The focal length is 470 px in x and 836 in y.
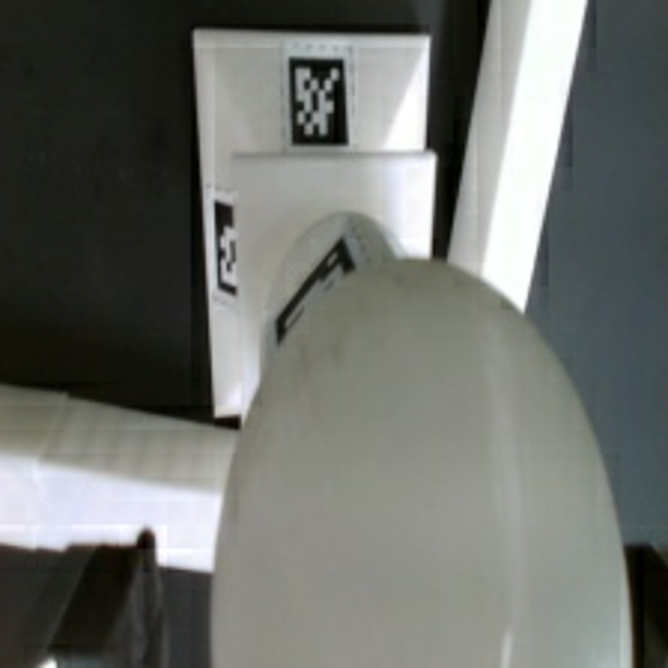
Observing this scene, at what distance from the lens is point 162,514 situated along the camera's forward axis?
0.177m

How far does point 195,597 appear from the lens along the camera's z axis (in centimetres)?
22.3

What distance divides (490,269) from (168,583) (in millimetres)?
162

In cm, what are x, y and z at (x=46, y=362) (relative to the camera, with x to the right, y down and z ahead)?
(-11.7, 0.8, 18.9)

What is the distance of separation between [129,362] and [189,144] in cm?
5.7

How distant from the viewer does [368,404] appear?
0.070m

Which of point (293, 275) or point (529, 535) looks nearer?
point (529, 535)

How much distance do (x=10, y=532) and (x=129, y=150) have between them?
88mm

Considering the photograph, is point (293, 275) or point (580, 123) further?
point (580, 123)

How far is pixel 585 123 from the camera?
8.06 inches

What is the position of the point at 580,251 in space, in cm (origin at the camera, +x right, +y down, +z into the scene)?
(11.1, -2.0, 21.7)

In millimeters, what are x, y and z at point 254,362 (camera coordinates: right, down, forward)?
(-24, 5, 135)

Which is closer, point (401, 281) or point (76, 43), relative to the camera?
point (401, 281)

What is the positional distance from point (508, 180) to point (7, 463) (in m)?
0.185

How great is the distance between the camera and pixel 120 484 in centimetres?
17.2

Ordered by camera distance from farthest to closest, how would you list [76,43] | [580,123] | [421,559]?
[580,123]
[76,43]
[421,559]

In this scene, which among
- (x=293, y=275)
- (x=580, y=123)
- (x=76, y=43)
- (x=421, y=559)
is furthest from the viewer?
(x=580, y=123)

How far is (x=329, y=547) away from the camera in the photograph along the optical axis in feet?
0.216

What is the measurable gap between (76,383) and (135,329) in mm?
27

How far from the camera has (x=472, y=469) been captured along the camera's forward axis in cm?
6.8

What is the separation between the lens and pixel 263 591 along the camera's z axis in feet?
0.222

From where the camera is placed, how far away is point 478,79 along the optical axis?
0.192m

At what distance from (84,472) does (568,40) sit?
0.190m
